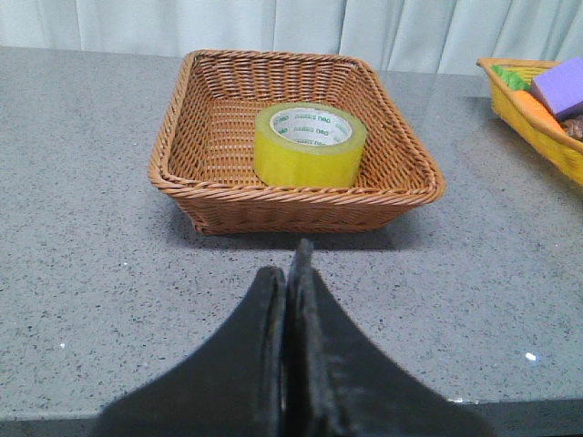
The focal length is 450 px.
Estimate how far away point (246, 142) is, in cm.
51.6
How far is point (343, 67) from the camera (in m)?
0.617
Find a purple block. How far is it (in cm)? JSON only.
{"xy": [557, 86], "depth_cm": 58.9}
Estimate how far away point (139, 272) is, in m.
0.348
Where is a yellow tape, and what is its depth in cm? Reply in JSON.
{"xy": [329, 147], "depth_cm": 40.8}
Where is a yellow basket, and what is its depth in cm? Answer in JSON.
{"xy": [561, 149], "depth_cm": 49.6}
